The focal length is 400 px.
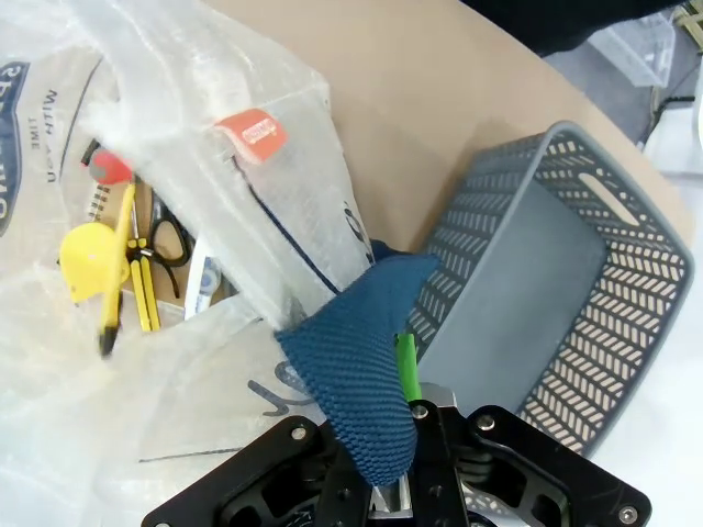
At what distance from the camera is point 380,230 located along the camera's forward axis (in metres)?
0.358

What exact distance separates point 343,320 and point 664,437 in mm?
617

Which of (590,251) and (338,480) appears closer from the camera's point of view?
(338,480)

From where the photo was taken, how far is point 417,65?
1.095 ft

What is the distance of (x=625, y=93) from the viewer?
1225 mm

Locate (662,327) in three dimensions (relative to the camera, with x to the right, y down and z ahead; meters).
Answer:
(0.285, 0.047, 0.278)

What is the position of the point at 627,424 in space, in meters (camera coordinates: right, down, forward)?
(0.371, 0.196, 0.409)

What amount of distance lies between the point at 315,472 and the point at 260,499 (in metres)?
0.016

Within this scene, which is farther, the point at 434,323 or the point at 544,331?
the point at 544,331

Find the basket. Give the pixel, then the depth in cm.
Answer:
(538, 276), 37.5 cm

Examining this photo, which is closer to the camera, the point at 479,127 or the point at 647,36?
the point at 479,127

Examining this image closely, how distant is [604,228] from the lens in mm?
352

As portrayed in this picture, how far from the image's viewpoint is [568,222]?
14.51 inches

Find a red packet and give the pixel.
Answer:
(250, 131)

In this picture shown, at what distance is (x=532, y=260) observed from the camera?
0.372 meters

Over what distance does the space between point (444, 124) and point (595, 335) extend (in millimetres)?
264

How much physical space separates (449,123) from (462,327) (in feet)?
0.640

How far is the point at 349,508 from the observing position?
74 mm

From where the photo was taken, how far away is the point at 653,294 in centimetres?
30.2
